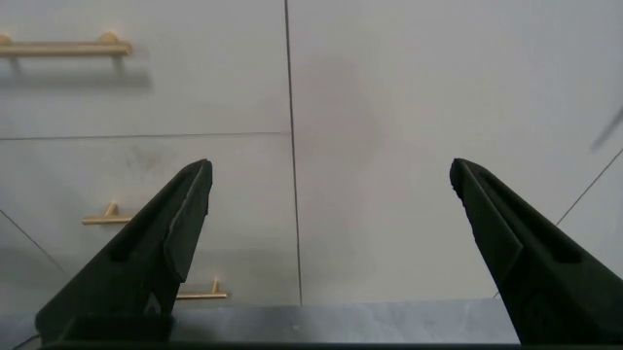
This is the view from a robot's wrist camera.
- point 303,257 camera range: 54.0 cm.
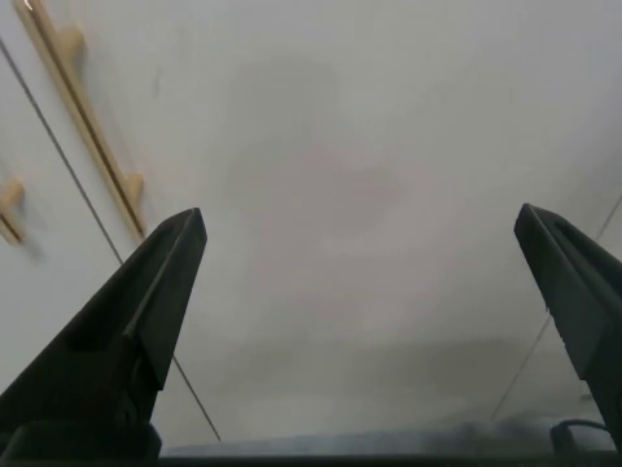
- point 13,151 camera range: 26.5 cm.
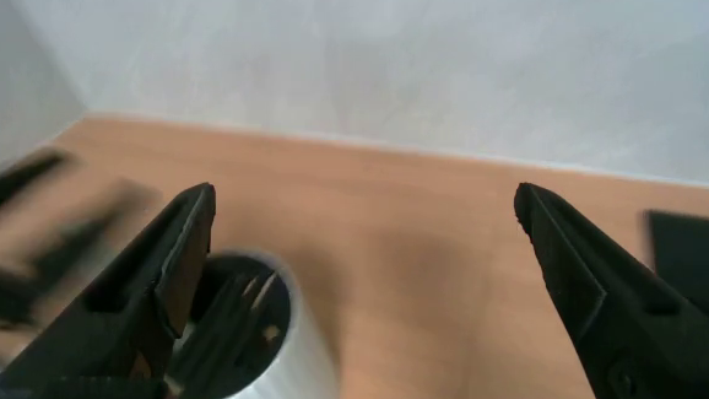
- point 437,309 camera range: 54.3 cm.
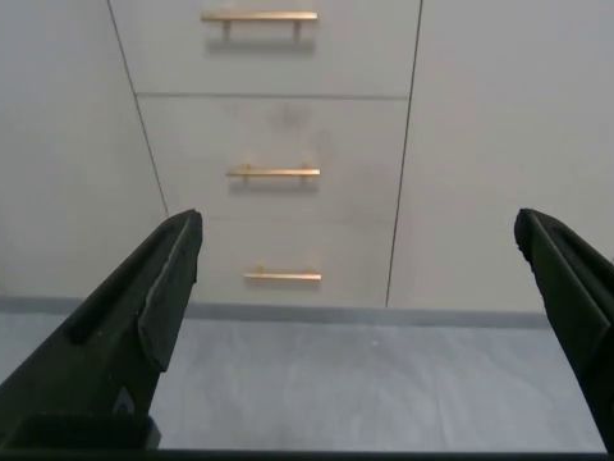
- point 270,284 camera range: 90.2 cm.
